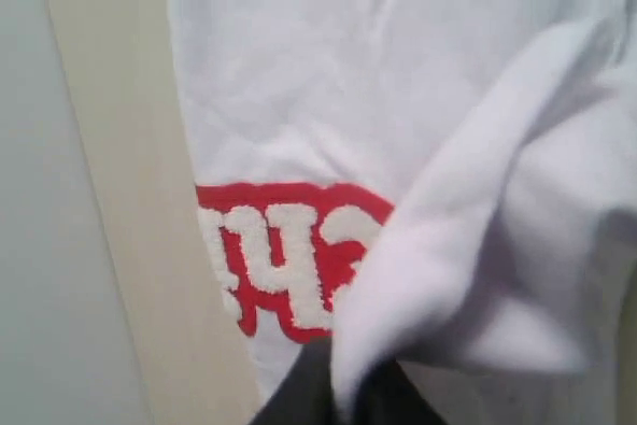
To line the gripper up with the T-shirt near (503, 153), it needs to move 46 millimetres right.
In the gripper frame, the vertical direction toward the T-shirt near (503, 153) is up.
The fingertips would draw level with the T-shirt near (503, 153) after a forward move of 55 millimetres.
